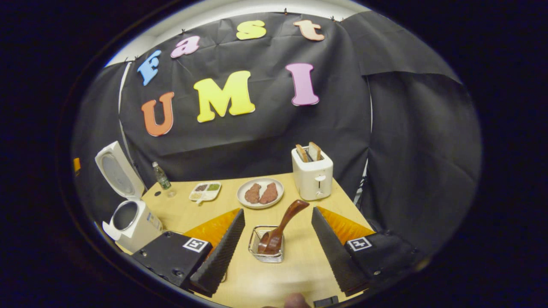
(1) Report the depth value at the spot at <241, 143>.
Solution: 0.797 meters
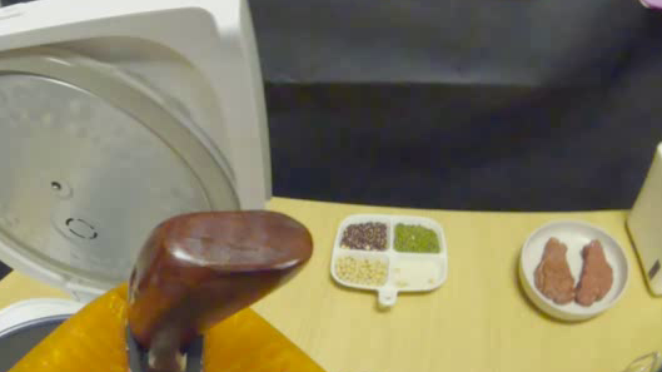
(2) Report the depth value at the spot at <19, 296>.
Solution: 0.415 meters
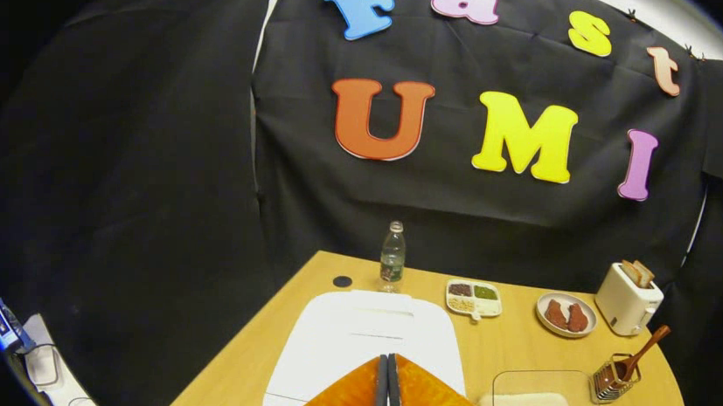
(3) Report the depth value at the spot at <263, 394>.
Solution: 0.345 meters
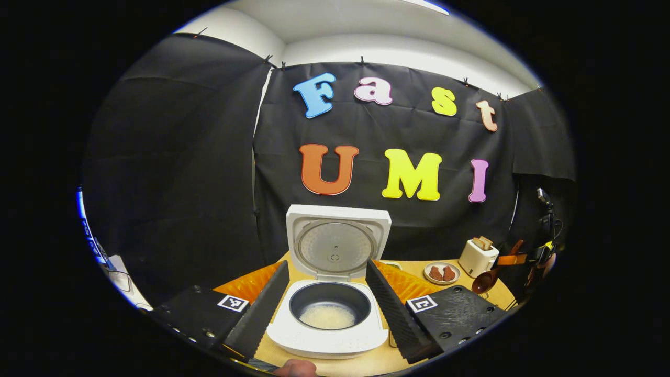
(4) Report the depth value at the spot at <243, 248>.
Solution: 0.814 meters
